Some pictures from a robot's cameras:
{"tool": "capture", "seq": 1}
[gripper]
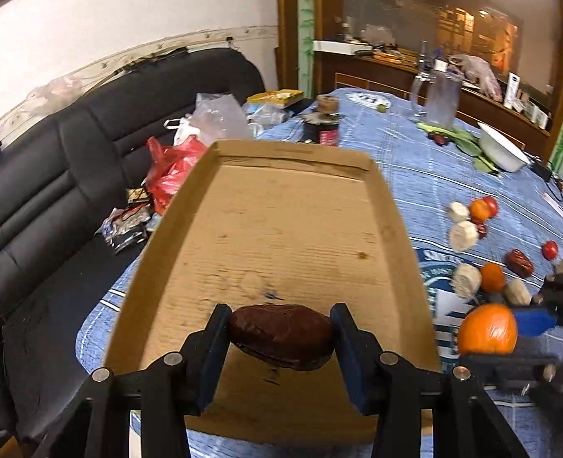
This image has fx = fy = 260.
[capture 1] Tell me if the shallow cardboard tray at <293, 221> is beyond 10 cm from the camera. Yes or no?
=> Yes.
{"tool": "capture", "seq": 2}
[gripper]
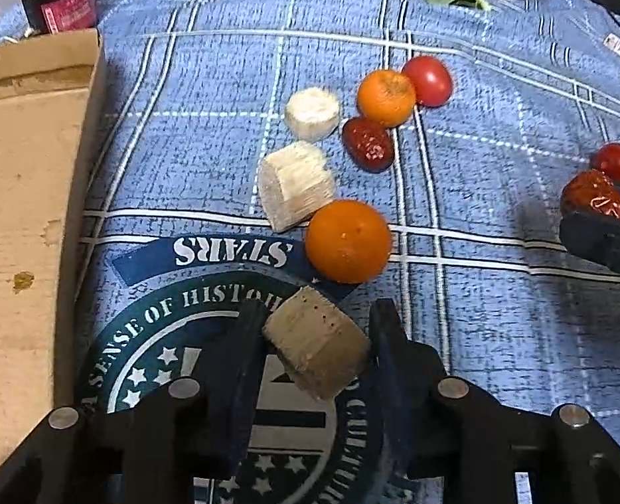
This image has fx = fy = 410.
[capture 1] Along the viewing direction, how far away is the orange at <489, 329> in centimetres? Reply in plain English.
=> Relative to the camera, the orange at <489, 329> sits at a depth of 8.0 cm.
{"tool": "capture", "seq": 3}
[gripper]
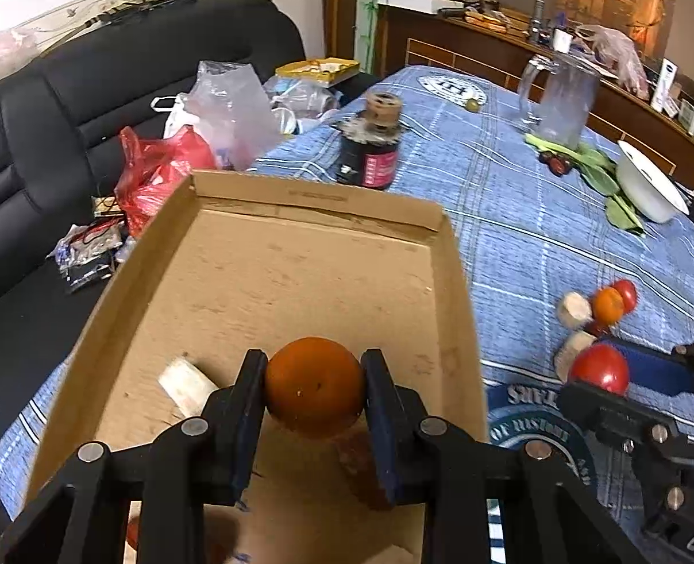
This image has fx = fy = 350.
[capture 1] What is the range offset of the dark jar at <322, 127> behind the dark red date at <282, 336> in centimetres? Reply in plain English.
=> The depth offset of the dark jar at <322, 127> relative to the dark red date at <282, 336> is 25.6 cm.
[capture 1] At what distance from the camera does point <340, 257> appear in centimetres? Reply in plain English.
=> The depth of point <340, 257> is 22.6 cm.
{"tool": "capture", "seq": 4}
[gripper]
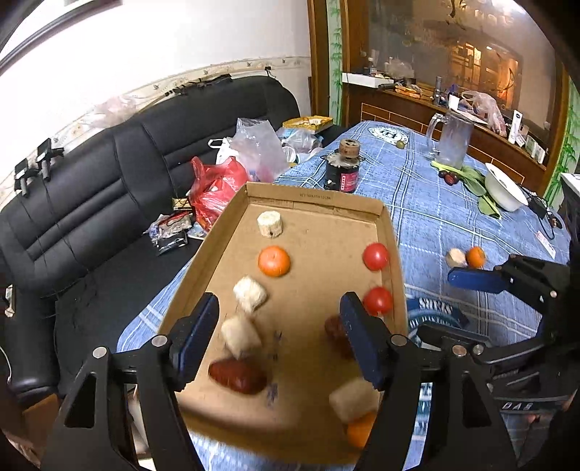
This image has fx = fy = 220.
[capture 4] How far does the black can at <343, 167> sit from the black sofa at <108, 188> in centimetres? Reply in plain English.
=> The segment joining the black sofa at <108, 188> and the black can at <343, 167> has a length of 90.2 cm.
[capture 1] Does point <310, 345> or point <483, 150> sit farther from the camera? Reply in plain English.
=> Comparing how far point <310, 345> and point <483, 150> are from the camera, the farther is point <483, 150>.
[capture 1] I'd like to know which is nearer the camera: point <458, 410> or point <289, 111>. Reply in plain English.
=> Of point <458, 410> and point <289, 111>, the lower depth value goes to point <458, 410>.
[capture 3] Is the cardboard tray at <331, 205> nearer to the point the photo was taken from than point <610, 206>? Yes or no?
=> Yes.
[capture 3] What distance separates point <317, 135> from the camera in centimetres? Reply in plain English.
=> Judging by eye, point <317, 135> is 36.0 cm from the camera.
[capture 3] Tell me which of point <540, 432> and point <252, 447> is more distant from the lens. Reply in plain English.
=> Between point <252, 447> and point <540, 432>, the one that lies farther from the camera is point <540, 432>.
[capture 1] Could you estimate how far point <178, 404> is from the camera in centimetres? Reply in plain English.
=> From where the picture was taken, point <178, 404> is about 5.8 cm away.
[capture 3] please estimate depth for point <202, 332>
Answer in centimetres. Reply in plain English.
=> The camera's distance to point <202, 332> comes out to 20.0 cm.
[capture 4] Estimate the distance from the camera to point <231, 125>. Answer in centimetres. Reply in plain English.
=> Along the camera's viewing axis, point <231, 125> is 99.7 cm out.
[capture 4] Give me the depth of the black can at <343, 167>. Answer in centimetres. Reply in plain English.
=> From where the picture was taken, the black can at <343, 167> is about 32.5 cm away.
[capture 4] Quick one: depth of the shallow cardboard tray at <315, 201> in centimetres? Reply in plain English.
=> Relative to the camera, the shallow cardboard tray at <315, 201> sits at a depth of 30.8 cm.
